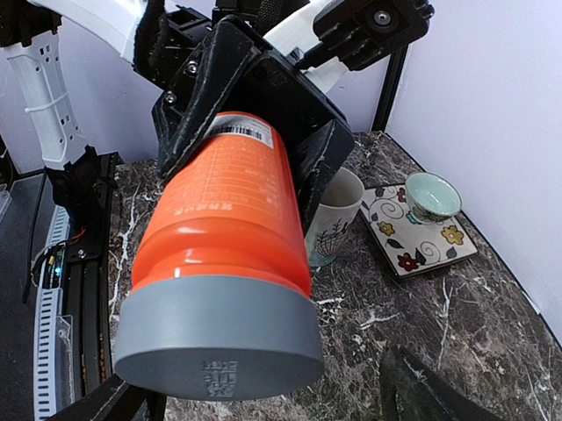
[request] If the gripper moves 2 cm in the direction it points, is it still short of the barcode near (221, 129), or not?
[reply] yes
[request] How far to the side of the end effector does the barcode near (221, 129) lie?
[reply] left 2.0 cm
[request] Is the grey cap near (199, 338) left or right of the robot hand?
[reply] left
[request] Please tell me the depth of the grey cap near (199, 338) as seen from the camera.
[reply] roughly 4.7 cm
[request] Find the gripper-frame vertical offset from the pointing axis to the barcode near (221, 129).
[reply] up 6.7 cm
